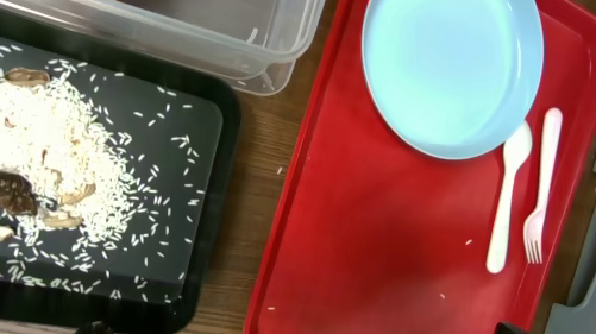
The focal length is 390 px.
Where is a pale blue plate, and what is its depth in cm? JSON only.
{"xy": [451, 41], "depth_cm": 34.6}
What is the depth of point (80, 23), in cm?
24.8
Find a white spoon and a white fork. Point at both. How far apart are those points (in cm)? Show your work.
White spoon: pixel (516, 147), depth ≈ 37.6 cm
White fork: pixel (554, 117), depth ≈ 38.4 cm
Difference across the image ≈ 5.4 cm
Depth difference = 38.4 - 37.6 = 0.8 cm
Straight-line distance = √(difference across the image² + depth difference²) = √(5.4² + 0.8²) = 5.5 cm
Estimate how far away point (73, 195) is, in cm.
27.1
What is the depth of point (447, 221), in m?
0.372
